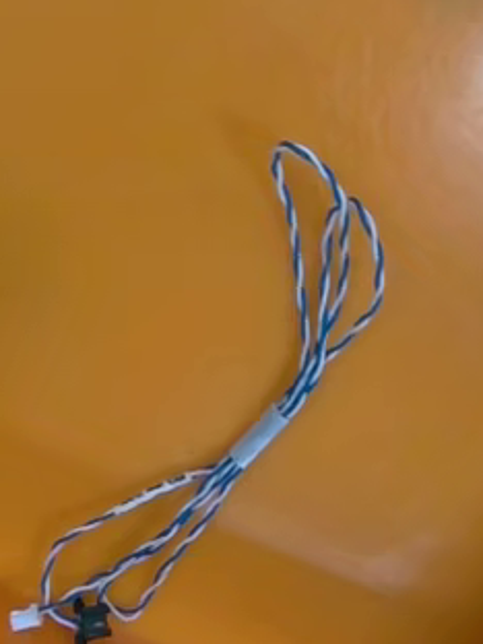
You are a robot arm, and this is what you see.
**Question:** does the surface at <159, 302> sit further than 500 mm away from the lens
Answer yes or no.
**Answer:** no

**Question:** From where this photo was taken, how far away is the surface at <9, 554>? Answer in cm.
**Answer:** 23.2 cm

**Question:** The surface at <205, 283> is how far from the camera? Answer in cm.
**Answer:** 20.4 cm

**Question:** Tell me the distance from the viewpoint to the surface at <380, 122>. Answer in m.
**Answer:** 0.191 m

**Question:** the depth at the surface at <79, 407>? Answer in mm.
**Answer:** 214 mm

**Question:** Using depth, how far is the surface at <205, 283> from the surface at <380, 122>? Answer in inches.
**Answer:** 2.3 in

